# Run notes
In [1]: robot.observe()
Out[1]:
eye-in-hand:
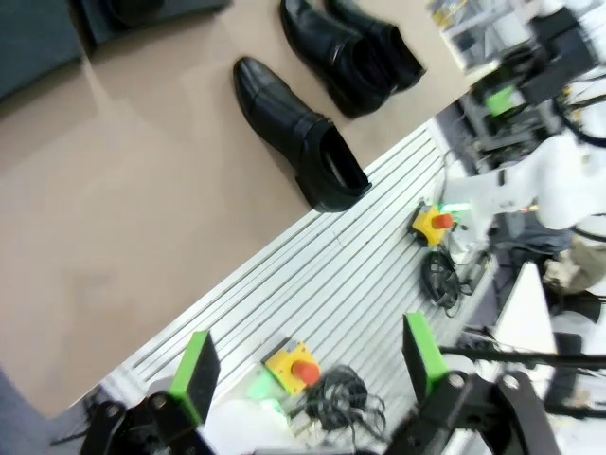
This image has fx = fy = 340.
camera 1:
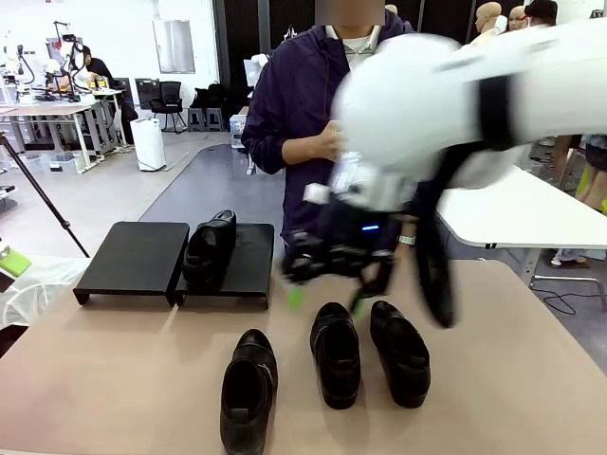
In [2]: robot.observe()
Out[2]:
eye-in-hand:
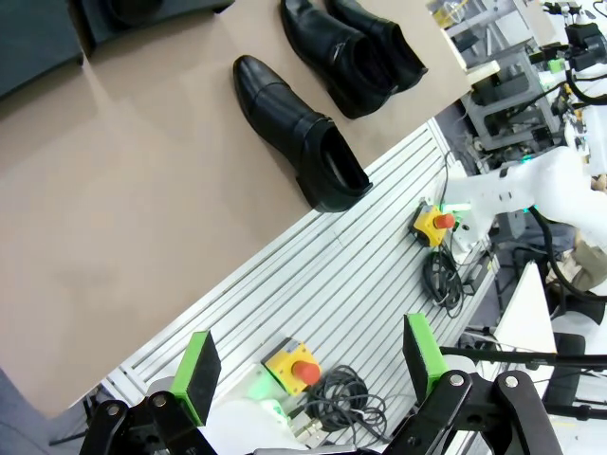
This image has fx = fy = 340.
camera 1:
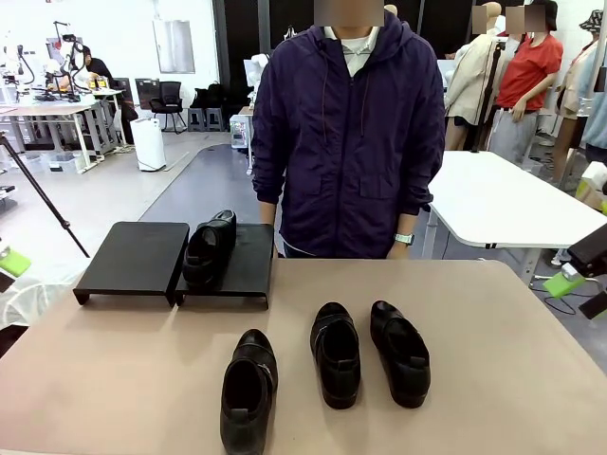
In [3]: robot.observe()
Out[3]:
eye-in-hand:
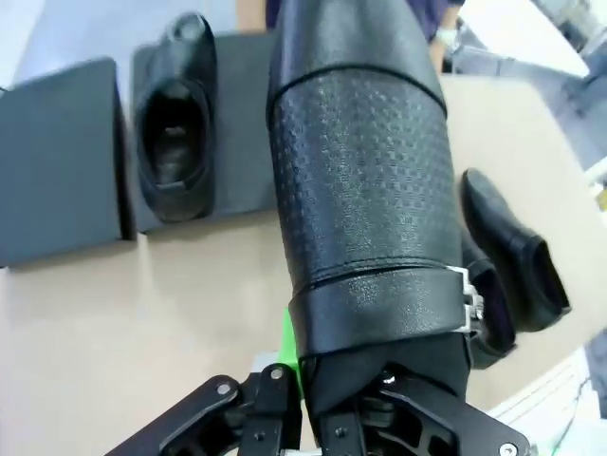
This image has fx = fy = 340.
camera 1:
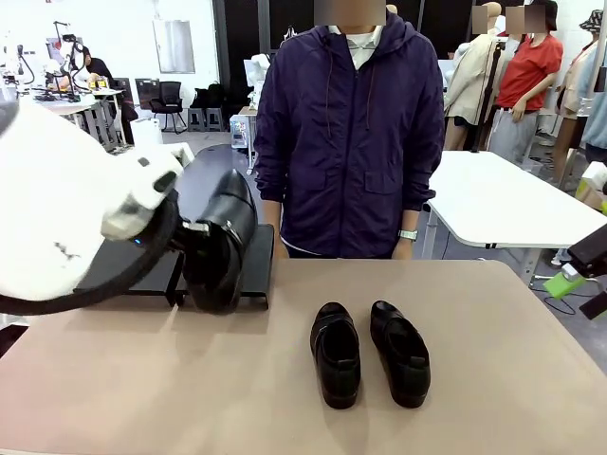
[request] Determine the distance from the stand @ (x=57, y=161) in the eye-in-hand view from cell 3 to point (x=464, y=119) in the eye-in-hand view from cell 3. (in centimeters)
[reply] 66.0 centimeters
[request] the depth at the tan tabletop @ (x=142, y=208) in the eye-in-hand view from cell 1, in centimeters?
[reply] It's 39.5 centimeters away.
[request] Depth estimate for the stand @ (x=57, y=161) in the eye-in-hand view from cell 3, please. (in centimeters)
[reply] Somewhere near 33.0 centimeters.
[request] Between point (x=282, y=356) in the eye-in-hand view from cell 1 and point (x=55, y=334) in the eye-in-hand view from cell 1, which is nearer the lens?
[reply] It looks like point (x=55, y=334) in the eye-in-hand view from cell 1 is nearer.
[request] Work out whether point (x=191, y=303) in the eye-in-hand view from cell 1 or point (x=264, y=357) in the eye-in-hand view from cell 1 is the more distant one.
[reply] The farther one is point (x=264, y=357) in the eye-in-hand view from cell 1.
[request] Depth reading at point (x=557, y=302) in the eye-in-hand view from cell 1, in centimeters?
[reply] It's roughly 212.6 centimeters from the lens.
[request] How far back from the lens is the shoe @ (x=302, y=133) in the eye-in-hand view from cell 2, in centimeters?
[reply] The camera is 43.8 centimeters from the shoe @ (x=302, y=133) in the eye-in-hand view from cell 2.
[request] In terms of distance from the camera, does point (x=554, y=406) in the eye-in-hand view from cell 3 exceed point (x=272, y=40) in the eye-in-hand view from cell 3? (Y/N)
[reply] Y
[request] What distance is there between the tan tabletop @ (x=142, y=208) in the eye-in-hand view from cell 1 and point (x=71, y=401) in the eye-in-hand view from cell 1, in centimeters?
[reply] It comes to 26.5 centimeters.
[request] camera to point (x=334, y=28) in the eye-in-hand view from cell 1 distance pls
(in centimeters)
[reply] Its depth is about 50.5 centimeters.
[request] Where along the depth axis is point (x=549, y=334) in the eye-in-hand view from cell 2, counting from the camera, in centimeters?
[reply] About 114.7 centimeters from the camera.
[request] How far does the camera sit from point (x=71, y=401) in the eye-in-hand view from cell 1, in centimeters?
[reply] 31.6 centimeters or so.
